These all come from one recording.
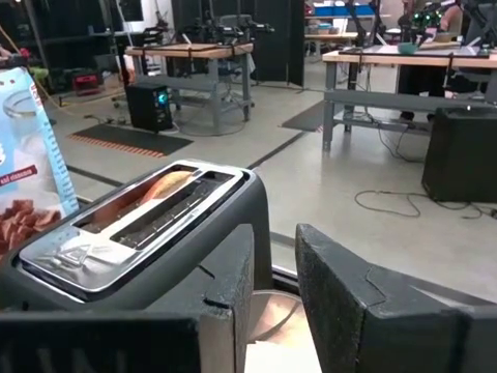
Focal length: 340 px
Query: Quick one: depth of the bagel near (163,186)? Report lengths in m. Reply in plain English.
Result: I'd say 0.335 m.
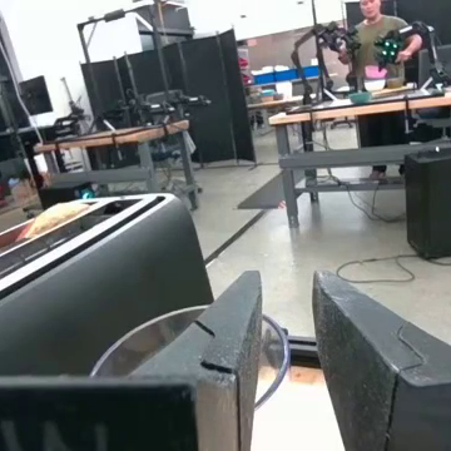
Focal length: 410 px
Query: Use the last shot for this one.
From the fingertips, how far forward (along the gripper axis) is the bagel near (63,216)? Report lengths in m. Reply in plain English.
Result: 0.200 m more.
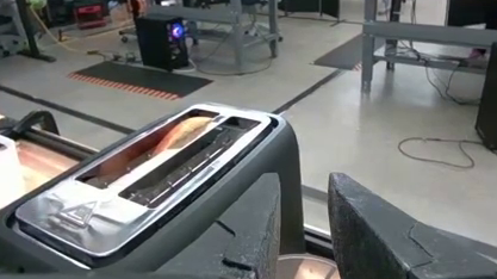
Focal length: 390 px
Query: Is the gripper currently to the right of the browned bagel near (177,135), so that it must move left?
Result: Yes
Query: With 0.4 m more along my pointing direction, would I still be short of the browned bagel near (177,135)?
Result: No
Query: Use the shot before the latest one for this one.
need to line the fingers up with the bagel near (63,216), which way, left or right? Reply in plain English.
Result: Left, no doubt.
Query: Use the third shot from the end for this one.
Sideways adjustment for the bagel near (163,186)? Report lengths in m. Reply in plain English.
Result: My estimate is 0.097 m left.
